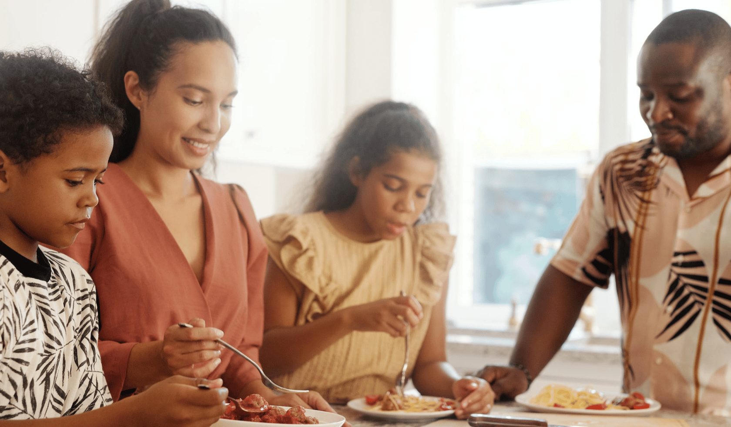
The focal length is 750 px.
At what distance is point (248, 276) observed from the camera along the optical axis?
1479 millimetres

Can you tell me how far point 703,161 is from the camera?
5.62ft

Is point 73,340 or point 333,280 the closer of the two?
point 73,340

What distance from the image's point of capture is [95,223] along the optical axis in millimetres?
1203

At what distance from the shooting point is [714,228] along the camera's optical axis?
64.9 inches

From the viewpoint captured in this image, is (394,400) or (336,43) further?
(336,43)

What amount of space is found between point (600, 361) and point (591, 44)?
55.7 inches

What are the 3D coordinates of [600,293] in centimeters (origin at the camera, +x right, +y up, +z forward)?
(99, -34, 315)

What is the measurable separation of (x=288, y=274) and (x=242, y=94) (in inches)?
35.5

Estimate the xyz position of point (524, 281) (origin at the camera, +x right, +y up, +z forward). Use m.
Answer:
(0.71, -0.31, 3.36)

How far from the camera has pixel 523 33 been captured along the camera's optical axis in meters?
3.40

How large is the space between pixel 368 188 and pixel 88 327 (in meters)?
0.83

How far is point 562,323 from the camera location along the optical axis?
1.85 m

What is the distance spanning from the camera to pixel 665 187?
1740mm

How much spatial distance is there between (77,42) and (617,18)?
7.49ft

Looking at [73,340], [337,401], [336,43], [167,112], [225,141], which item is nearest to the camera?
[73,340]

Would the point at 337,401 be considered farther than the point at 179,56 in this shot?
Yes

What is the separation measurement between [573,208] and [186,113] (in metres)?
2.37

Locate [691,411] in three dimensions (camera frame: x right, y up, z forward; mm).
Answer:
(721, -439, 1653)

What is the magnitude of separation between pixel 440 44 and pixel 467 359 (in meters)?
1.49

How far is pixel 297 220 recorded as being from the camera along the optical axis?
5.79ft

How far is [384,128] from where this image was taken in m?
1.80

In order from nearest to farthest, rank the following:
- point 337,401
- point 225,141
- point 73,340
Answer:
point 73,340
point 337,401
point 225,141
